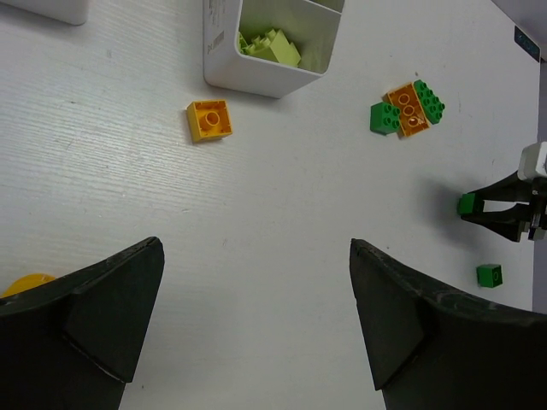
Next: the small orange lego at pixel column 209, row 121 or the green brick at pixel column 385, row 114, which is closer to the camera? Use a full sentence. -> Between the small orange lego at pixel column 209, row 121 and the green brick at pixel column 385, row 114, the one that comes first in depth is the small orange lego.
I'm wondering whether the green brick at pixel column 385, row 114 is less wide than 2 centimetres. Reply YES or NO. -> NO
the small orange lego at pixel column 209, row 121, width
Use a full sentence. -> The small orange lego at pixel column 209, row 121 is approximately 3.6 centimetres in width.
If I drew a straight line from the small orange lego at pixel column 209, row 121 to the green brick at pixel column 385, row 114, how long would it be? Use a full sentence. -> The estimated distance from the green brick at pixel column 385, row 114 to the small orange lego at pixel column 209, row 121 is 22.9 centimetres.
